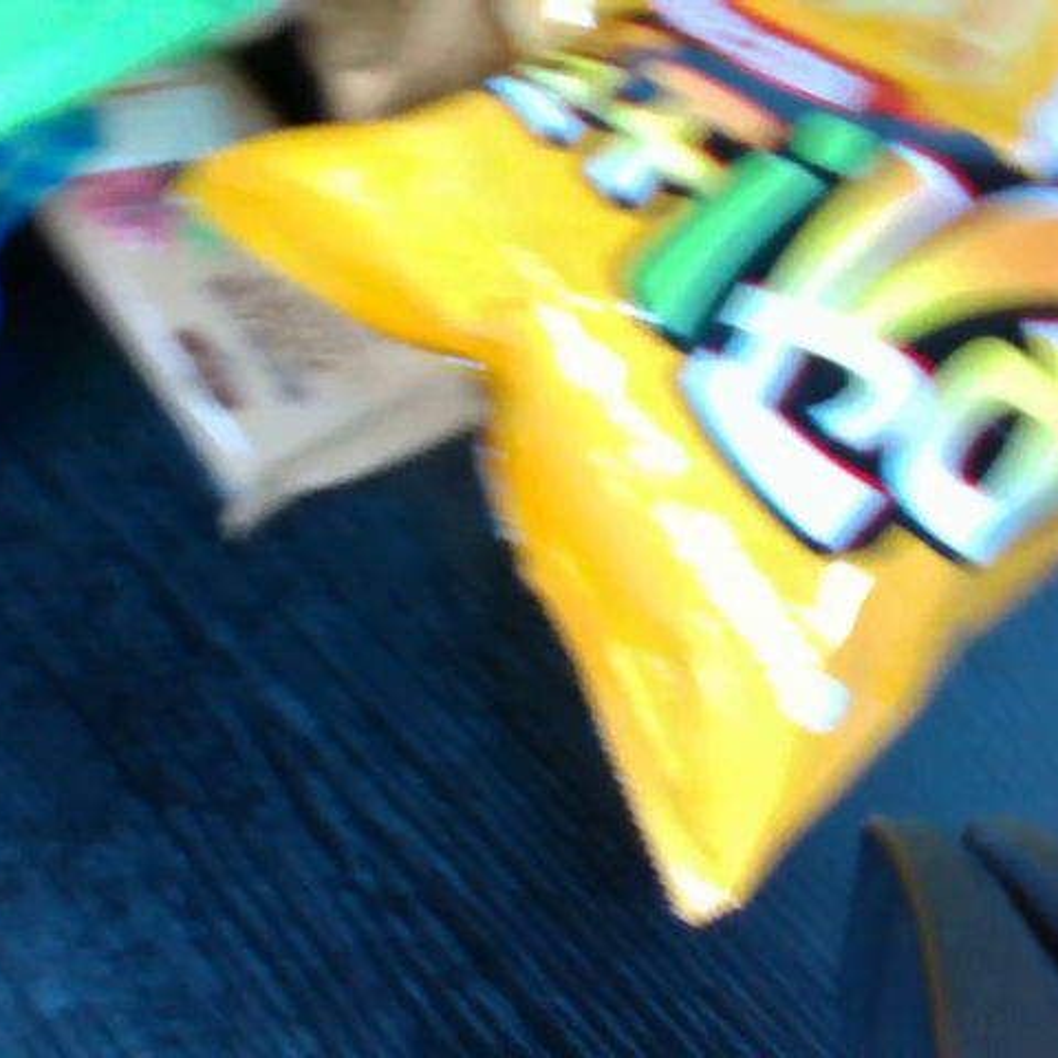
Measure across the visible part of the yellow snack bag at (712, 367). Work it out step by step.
True size ≈ 10.2 cm
Edge pixels: (500, 513), (1009, 163)
Apparent size = sqrt((1009 - 500)^2 + (513 - 163)^2) = 618 px
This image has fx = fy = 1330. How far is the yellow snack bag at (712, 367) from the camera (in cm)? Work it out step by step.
Depth = focal length * true size / apparent size = 1330 * 10.2 / 618 = 22.0 cm
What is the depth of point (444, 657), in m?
0.28
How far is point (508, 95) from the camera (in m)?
0.24
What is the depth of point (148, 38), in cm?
24.1
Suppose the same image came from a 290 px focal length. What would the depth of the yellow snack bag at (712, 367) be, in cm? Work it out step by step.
Depth = focal length * true size / apparent size = 290 * 10.2 / 618 = 4.8 cm
